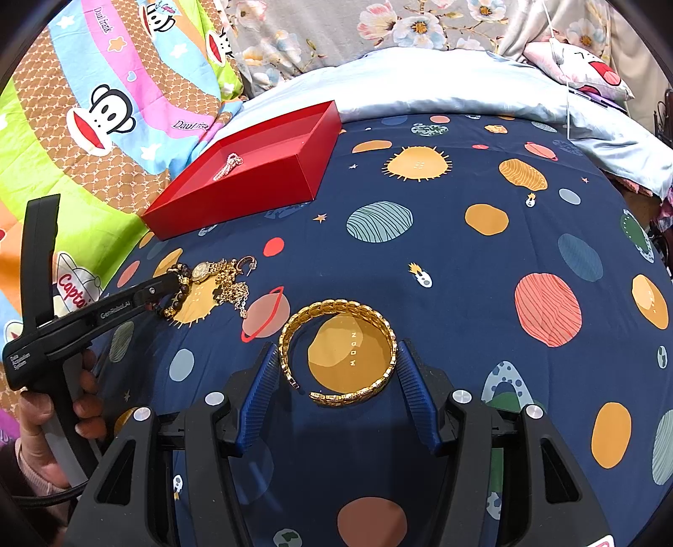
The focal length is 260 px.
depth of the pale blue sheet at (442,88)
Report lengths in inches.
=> 13.5
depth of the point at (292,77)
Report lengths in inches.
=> 36.4
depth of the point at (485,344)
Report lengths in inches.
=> 4.4
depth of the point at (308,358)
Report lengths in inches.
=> 5.3
